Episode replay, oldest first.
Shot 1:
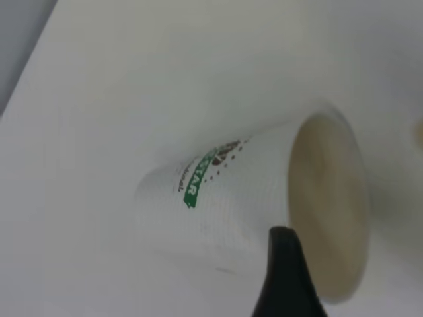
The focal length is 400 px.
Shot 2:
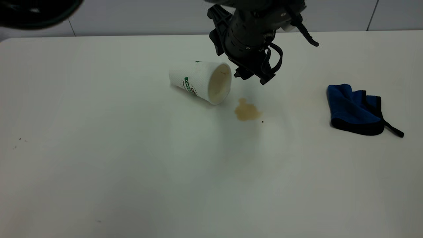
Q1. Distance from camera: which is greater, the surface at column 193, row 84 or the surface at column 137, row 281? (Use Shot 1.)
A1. surface at column 137, row 281

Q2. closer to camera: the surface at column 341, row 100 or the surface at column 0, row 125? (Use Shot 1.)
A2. surface at column 341, row 100

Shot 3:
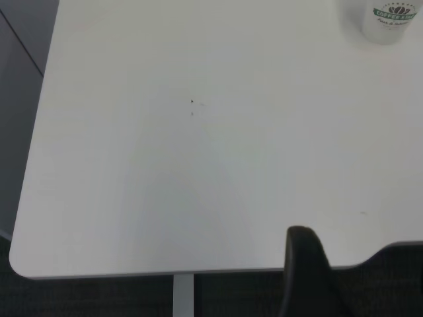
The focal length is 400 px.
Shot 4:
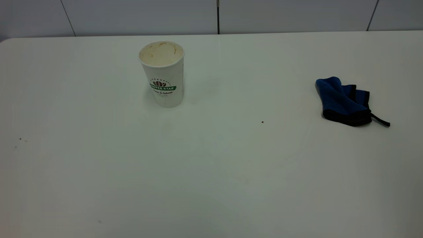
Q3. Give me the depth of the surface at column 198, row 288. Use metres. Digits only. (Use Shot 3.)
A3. 1.284

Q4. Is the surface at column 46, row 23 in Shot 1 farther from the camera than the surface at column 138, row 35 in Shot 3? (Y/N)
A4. N

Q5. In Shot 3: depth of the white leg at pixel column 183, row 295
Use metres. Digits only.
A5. 1.268

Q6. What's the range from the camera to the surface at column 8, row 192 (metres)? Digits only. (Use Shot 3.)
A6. 0.891

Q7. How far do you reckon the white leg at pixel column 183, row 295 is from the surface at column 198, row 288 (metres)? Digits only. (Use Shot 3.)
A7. 0.052

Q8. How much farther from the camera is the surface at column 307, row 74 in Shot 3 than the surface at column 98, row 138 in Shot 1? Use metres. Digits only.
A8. 0.235

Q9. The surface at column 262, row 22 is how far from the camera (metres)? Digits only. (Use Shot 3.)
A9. 0.628

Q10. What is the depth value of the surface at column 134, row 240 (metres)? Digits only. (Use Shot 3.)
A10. 0.490

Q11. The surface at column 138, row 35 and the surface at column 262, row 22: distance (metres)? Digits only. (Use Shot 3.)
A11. 0.193

